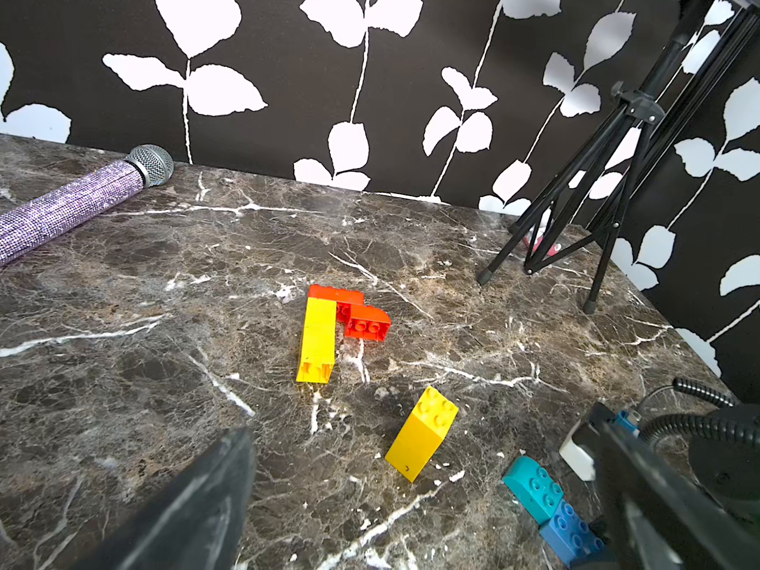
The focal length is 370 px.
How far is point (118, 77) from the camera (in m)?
0.493
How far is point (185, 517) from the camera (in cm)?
7.0
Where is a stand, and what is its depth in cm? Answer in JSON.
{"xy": [635, 112], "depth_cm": 48.3}
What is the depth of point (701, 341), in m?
0.728
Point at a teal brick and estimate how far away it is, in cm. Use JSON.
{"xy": [538, 492], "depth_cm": 34.3}
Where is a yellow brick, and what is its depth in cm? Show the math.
Pixel: (425, 428)
Edges: (405, 424), (439, 445)
Size in pixels = √((439 − 405)² + (445 − 424)²) = 40 px
Real size ≈ 3.1 cm
Distance from the camera = focal length × real size ÷ size in pixels = 370 × 3.1 ÷ 40 = 28.7 cm
